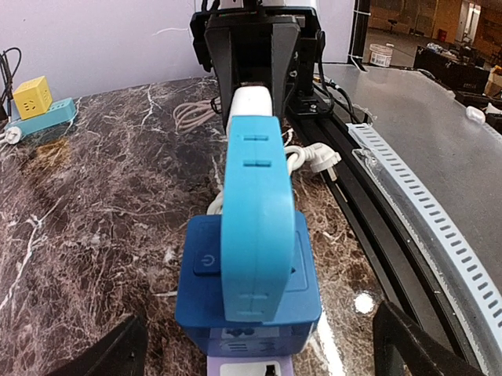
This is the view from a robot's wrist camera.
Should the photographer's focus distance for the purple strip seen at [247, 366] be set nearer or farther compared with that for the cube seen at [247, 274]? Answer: farther
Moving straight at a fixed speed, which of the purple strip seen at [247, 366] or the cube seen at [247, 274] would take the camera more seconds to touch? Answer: the purple strip
